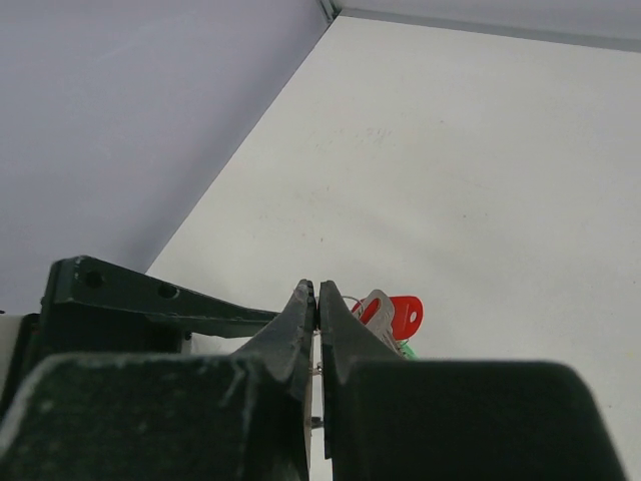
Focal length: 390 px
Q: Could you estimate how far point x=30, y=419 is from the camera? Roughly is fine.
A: About 3 cm.
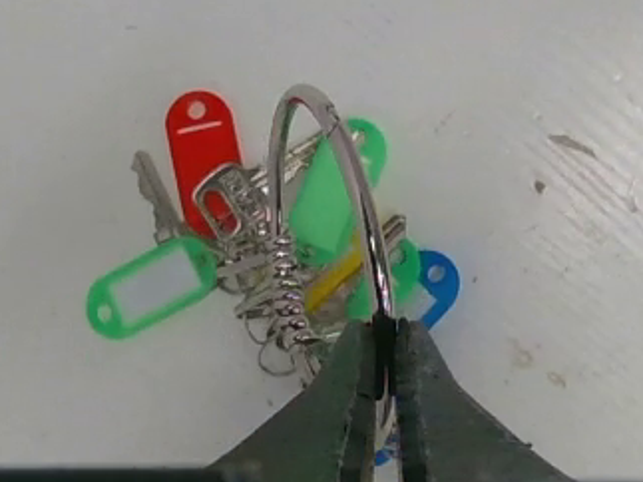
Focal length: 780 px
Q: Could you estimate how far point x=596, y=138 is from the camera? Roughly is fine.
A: About 24 cm.
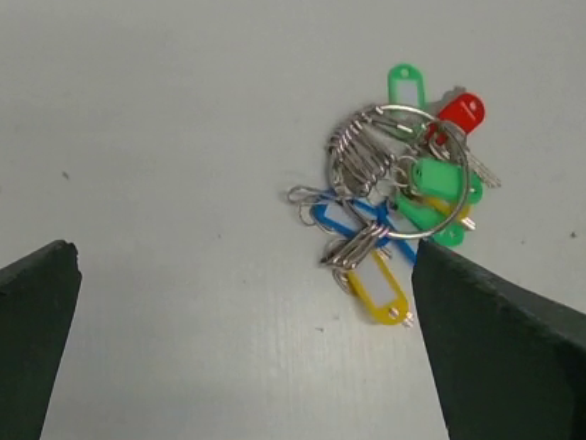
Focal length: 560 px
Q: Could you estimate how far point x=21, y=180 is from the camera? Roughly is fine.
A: About 28 cm.
